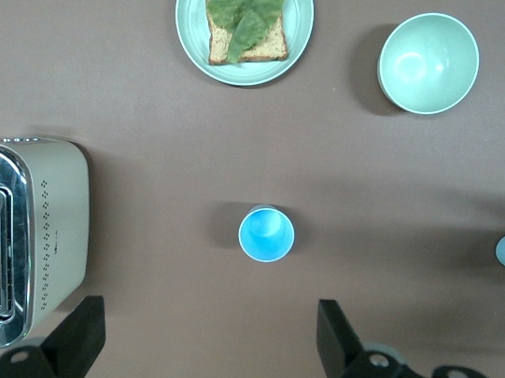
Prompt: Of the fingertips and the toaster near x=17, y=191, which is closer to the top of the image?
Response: The toaster near x=17, y=191 is nearer the top of the image than the fingertips.

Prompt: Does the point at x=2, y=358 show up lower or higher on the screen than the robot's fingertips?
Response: The point at x=2, y=358 is lower in the picture.

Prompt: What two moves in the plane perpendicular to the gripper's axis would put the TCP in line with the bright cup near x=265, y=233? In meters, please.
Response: It's 0.059 m to the right and 0.056 m down in the gripper's frame.

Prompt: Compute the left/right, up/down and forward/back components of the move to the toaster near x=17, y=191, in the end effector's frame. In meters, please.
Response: Measured from the fingertips in the gripper's frame, the toaster near x=17, y=191 lies 0.235 m to the left, 0.030 m up and 0.244 m forward.

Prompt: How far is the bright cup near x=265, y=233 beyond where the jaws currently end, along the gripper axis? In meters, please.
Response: 0.411 m.

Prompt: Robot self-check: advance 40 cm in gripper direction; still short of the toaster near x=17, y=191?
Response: No.

